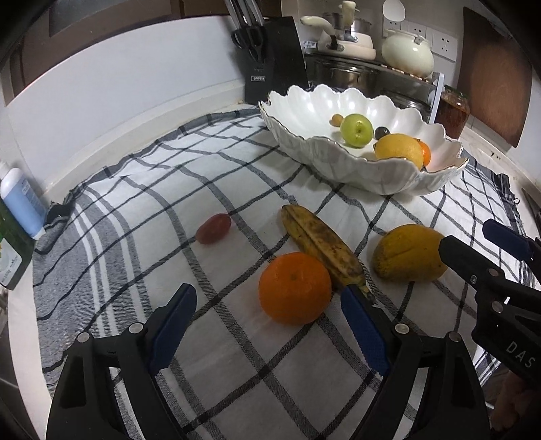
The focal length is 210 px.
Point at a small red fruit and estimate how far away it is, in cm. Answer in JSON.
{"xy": [213, 227], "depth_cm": 17.0}
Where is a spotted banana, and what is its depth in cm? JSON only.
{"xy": [323, 247], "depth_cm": 13.9}
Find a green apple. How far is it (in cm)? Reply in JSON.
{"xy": [356, 129], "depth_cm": 23.7}
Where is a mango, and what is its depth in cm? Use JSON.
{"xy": [408, 253], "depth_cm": 12.5}
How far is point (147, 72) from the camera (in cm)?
26.4
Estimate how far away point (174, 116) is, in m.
0.36
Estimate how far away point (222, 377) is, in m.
0.11
